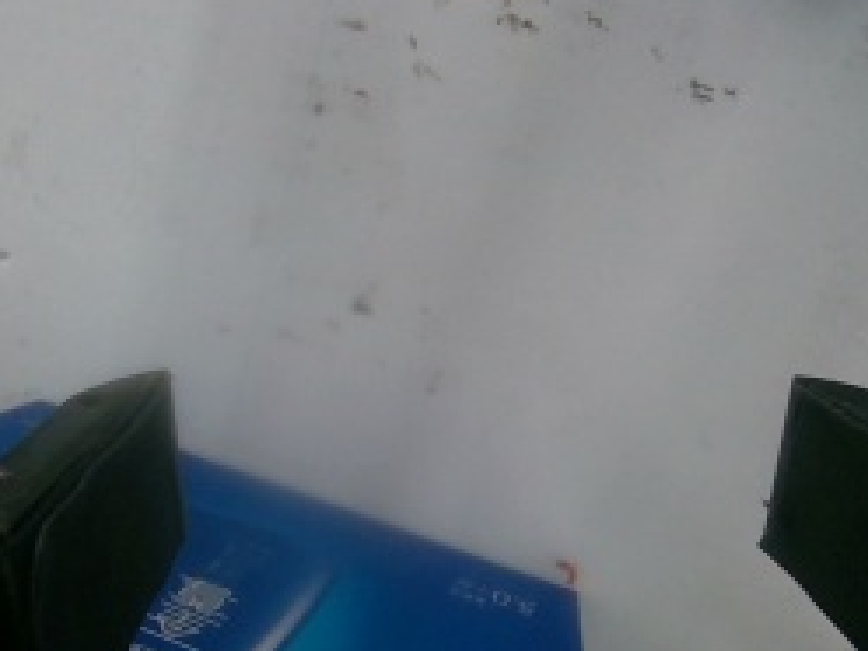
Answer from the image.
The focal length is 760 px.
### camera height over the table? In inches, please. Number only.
11.5

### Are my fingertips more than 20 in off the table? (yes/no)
No.

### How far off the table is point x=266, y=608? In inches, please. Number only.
3.4

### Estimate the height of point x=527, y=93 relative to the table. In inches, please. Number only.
0.0

